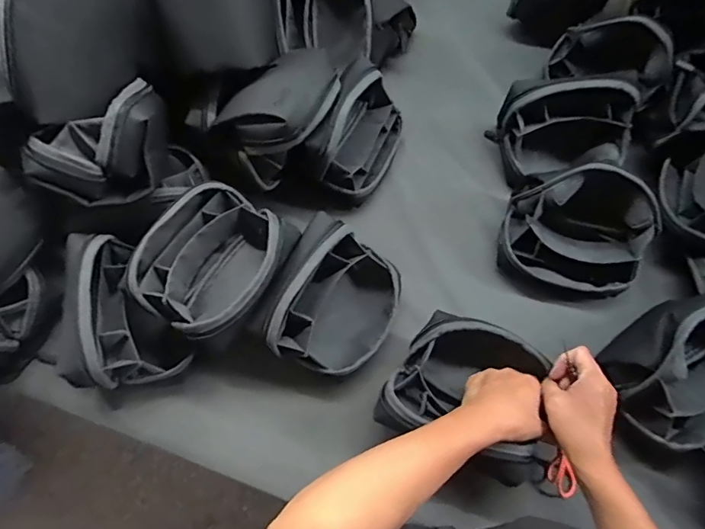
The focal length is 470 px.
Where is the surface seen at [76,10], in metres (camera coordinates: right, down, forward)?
(-0.272, -0.251, 0.460)

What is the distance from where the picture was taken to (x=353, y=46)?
70.3 centimetres

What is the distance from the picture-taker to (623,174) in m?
0.517

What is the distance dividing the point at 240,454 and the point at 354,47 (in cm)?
58.4

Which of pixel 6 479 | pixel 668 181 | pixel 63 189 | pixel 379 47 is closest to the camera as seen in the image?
pixel 63 189

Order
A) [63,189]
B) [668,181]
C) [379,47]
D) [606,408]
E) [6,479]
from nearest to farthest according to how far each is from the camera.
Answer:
[606,408], [63,189], [668,181], [379,47], [6,479]

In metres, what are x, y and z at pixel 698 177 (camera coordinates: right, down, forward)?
(0.437, -0.110, 0.589)

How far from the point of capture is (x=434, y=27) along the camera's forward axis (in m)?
0.784

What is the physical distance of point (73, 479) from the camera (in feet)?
4.430

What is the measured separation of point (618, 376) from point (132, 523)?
1.361 metres

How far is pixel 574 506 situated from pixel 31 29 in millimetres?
739

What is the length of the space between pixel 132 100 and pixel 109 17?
90 millimetres

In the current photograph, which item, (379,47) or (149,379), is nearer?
(149,379)

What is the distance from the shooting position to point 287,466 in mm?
526

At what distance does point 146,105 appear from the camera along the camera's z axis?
0.525m

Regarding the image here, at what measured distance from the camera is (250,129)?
522 mm

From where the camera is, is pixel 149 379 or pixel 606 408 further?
pixel 149 379

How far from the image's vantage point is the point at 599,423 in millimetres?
432

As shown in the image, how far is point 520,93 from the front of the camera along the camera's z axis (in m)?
0.607

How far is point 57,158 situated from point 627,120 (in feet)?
2.213

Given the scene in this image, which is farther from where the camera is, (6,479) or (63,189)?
(6,479)

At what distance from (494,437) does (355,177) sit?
1.187ft

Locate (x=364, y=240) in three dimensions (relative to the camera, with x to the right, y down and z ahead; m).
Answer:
(0.017, -0.033, 0.646)
